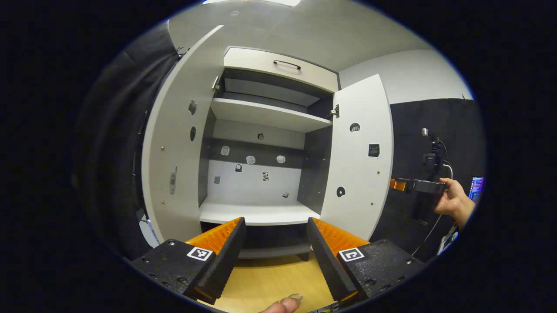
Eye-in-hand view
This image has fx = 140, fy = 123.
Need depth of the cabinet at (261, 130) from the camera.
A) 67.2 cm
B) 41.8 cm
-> A
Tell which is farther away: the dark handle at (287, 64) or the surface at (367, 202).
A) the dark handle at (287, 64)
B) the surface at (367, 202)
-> A
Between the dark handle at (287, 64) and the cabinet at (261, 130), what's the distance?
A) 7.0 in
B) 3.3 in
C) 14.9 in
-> C
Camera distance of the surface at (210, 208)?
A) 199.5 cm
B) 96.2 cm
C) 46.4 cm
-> C
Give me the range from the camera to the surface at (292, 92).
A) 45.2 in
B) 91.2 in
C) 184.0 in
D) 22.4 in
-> D
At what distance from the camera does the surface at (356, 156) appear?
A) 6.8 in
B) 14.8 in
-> B
